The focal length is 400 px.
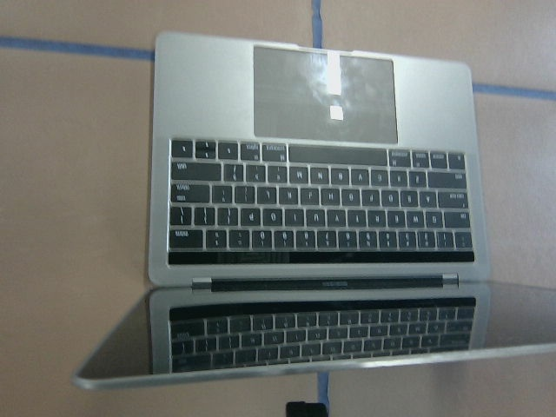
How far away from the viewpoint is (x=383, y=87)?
38.6 cm

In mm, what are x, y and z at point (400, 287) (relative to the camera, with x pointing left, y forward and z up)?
(-105, 350, -67)

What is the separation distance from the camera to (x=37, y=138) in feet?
1.065

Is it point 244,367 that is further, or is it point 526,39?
point 526,39

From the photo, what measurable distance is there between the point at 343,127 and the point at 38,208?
26.5 centimetres

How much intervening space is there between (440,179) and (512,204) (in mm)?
88

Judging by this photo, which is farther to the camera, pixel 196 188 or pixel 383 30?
pixel 383 30

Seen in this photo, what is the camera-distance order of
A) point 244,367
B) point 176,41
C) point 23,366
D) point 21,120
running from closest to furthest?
point 244,367
point 23,366
point 21,120
point 176,41

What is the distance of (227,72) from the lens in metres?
0.357

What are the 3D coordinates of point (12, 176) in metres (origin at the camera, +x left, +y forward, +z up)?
(0.209, 0.317, 0.027)

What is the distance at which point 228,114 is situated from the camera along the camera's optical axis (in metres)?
0.351

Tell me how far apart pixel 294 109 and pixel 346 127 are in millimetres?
51

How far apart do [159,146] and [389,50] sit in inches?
9.63

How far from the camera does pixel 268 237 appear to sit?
0.341 metres

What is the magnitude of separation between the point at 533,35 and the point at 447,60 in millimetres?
117

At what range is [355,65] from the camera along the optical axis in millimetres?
384

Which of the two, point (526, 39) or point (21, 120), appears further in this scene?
point (526, 39)

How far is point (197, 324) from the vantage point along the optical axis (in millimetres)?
237

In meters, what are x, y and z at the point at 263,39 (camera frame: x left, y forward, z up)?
(0.014, 0.378, 0.160)

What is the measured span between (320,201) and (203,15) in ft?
0.660

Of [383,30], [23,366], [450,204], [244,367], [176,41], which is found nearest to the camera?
[244,367]

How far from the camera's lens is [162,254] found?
1.058 feet

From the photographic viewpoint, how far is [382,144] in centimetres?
37.6
